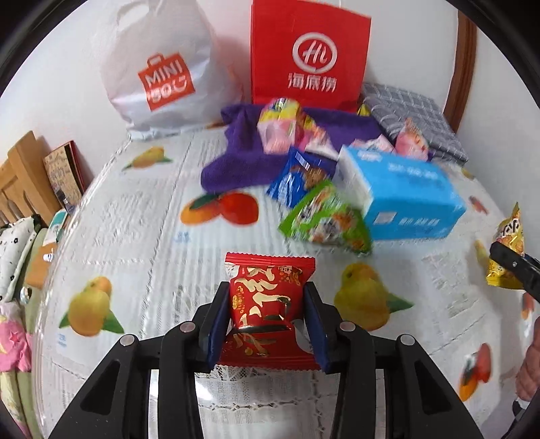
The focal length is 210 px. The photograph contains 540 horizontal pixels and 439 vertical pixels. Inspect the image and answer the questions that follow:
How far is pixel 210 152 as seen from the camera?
0.934ft

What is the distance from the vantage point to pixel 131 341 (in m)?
0.06

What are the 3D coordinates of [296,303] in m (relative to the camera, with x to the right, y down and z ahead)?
(0.016, 0.036, 0.104)

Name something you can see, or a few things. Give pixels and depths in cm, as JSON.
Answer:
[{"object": "red packet", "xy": [268, 304], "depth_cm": 9.8}]

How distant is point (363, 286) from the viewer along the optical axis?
0.16 meters

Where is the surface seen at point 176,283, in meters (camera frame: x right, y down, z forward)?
(-0.074, 0.040, 0.158)

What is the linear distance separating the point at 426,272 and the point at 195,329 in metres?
0.22

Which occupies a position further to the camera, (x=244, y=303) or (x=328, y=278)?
(x=328, y=278)

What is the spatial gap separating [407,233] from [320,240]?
10.4 centimetres

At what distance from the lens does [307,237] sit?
0.593 feet

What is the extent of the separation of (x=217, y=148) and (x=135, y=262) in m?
0.21

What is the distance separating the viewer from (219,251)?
0.591 feet

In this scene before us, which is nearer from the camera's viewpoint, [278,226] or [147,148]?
[278,226]

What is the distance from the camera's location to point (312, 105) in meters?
0.35

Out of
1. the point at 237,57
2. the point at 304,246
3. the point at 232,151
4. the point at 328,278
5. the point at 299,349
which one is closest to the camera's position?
the point at 299,349

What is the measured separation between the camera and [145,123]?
0.991ft

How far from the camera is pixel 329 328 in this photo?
2.96 inches

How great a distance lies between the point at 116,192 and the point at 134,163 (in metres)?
0.07
